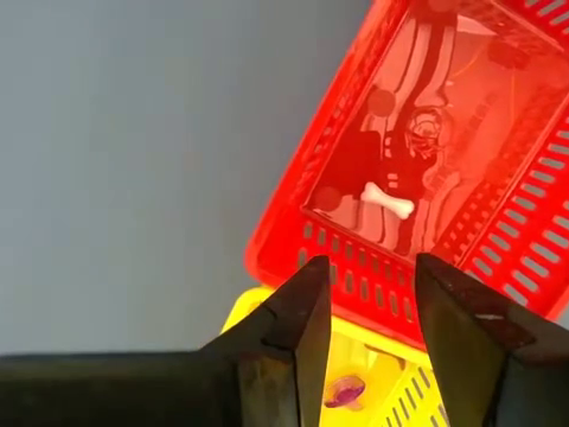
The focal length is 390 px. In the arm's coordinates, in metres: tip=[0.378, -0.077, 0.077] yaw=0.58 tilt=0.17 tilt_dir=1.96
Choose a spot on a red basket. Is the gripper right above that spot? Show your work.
Red basket: at (513, 114)
Spot straight below the gripper: (350, 220)
Offset right in the image ≈ 0.075 m
Offset up in the image ≈ 0.050 m
Image right, in the arm's axes = (cos(yaw), sin(yaw)) = (cos(0.58), sin(0.58)) = (0.836, 0.548)
Image up, in the arm's axes = (-sin(yaw), cos(yaw)) = (-0.548, 0.836)
Move = offset right * image right + offset up * image up = 0.075 * (0.836, 0.548) + 0.050 * (-0.548, 0.836) = (0.035, 0.083) m
Goal = tip + move = (0.378, -0.077) + (0.035, 0.083) = (0.413, 0.006) m
Distance to move = sqrt(0.035^2 + 0.083^2) = 0.090 m
Lined up (within 0.02 m)? 0.090 >= 0.02, so no
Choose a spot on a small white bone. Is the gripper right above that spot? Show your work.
Small white bone: at (397, 205)
Spot straight below the gripper: (350, 220)
Offset right in the image ≈ 0.021 m
Offset up in the image ≈ 0.008 m
Image right, in the arm's axes = (cos(yaw), sin(yaw)) = (cos(0.58), sin(0.58)) = (0.836, 0.548)
Image up, in the arm's axes = (-sin(yaw), cos(yaw)) = (-0.548, 0.836)
Move = offset right * image right + offset up * image up = 0.021 * (0.836, 0.548) + 0.008 * (-0.548, 0.836) = (0.013, 0.018) m
Goal = tip + move = (0.378, -0.077) + (0.013, 0.018) = (0.391, -0.059) m
Distance to move = sqrt(0.013^2 + 0.018^2) = 0.022 m
Lined up (within 0.02 m)? 0.022 >= 0.02, so no
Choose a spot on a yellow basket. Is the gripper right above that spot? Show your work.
Yellow basket: at (397, 402)
Spot straight below the gripper: (350, 220)
Offset right in the image ≈ 0.026 m
Offset up in the image ≈ -0.099 m
Image right, in the arm's axes = (cos(yaw), sin(yaw)) = (cos(0.58), sin(0.58)) = (0.836, 0.548)
Image up, in the arm's axes = (-sin(yaw), cos(yaw)) = (-0.548, 0.836)
Move = offset right * image right + offset up * image up = 0.026 * (0.836, 0.548) + (-0.099) * (-0.548, 0.836) = (0.076, -0.069) m
Goal = tip + move = (0.378, -0.077) + (0.076, -0.069) = (0.454, -0.146) m
Distance to move = sqrt(0.076^2 + (-0.069)^2) = 0.103 m
Lined up (within 0.02 m)? 0.103 >= 0.02, so no
